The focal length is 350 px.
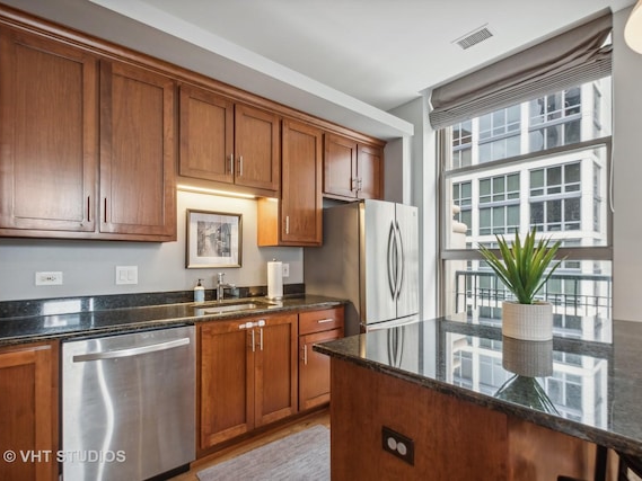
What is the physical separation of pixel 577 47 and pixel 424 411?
9.52ft

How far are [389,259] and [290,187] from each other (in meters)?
1.04

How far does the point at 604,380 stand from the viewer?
932mm

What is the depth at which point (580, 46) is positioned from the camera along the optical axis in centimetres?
253

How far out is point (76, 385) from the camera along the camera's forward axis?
1.72 m

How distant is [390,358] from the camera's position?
1121 millimetres

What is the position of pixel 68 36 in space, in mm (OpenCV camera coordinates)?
(-1368, -1107, 1941)

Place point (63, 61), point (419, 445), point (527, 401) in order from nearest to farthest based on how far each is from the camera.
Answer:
point (527, 401) < point (419, 445) < point (63, 61)

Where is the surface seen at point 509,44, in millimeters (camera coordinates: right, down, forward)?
(1422, -1480, 2651)

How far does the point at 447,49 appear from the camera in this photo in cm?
267

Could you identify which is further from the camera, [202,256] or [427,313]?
[427,313]

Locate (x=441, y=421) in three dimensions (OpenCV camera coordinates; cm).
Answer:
(33, 49, 96)

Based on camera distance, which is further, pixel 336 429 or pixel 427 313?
pixel 427 313

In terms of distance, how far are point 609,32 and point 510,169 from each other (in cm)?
113

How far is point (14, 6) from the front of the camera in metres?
1.77

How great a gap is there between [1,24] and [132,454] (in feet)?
7.51

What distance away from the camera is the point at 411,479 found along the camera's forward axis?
1.02m

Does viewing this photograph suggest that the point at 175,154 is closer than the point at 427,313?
Yes

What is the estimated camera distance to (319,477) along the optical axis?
6.67 feet

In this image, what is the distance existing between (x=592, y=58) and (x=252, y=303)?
307 cm

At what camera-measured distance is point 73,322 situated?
6.26 feet

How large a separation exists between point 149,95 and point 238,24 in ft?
2.50

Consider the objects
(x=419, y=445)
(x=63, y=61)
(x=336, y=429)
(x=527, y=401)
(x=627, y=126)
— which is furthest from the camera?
(x=627, y=126)
